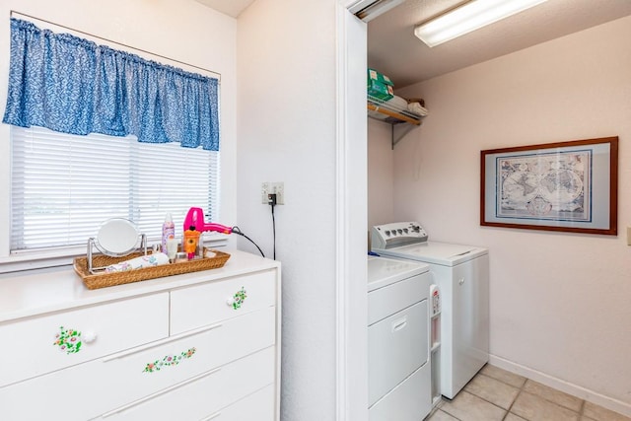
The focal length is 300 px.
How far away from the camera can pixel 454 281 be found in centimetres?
197

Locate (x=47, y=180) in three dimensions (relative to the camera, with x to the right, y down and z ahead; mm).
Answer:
(-1245, -138, 1374)

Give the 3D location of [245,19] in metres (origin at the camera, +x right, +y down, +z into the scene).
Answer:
(-0.44, -1.21, 1.86)

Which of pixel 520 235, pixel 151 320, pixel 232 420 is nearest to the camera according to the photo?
pixel 151 320

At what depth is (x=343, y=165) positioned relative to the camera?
1.27 m

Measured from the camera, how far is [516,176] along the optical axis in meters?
2.28

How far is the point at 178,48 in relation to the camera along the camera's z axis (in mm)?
1723

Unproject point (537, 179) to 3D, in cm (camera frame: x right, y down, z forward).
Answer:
(165, -23, 220)

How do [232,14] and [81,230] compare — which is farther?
[232,14]

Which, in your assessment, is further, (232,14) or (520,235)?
(520,235)

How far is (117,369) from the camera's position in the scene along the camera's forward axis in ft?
3.30

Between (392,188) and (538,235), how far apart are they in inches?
50.4

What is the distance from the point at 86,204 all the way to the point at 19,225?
0.84 ft

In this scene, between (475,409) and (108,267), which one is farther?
(475,409)

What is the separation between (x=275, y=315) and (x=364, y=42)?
1328mm

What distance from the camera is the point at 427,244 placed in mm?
2613

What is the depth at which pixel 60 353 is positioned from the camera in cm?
91

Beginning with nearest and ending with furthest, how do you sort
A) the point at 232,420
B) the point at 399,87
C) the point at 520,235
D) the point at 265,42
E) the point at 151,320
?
the point at 151,320 → the point at 232,420 → the point at 265,42 → the point at 520,235 → the point at 399,87

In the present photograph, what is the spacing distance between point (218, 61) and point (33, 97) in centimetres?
97

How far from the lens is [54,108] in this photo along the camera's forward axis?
1347 mm

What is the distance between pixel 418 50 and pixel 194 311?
7.56 ft

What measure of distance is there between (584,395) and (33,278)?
324 cm

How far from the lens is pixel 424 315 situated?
182cm
